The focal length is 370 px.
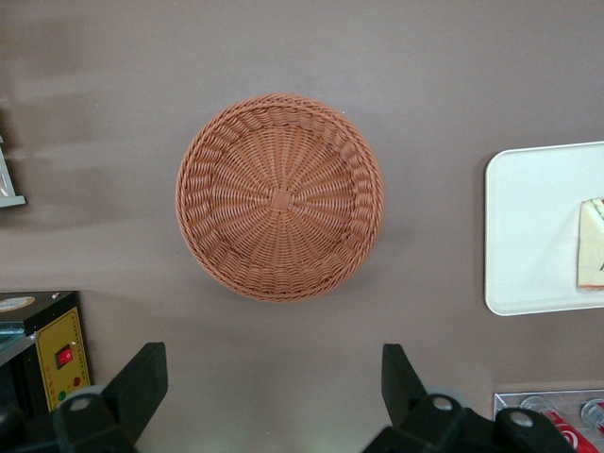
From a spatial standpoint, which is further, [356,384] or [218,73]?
[356,384]

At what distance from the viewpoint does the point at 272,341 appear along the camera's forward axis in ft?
2.023

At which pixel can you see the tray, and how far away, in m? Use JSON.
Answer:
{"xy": [528, 236], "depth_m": 0.575}

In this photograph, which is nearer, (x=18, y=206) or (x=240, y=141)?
(x=240, y=141)

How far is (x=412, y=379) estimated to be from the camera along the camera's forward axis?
0.117 metres

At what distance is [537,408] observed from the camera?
2.060 ft

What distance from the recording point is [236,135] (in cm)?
52.7

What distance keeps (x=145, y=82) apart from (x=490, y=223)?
1.855 feet

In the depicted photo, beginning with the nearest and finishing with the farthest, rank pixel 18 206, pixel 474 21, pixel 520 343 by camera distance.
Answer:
pixel 474 21 < pixel 18 206 < pixel 520 343

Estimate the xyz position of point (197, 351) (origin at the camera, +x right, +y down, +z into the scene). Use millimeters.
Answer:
(-182, 205, 622)

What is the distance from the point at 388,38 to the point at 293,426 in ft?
2.136

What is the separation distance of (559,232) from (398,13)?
16.33 inches

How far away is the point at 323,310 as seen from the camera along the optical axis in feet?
1.983

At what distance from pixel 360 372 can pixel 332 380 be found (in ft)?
0.167

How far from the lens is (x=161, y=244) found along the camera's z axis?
58.5cm

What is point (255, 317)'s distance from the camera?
608 mm

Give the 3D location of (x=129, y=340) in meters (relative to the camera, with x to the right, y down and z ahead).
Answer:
(-0.297, 0.185, 0.618)

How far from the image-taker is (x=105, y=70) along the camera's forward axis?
534mm
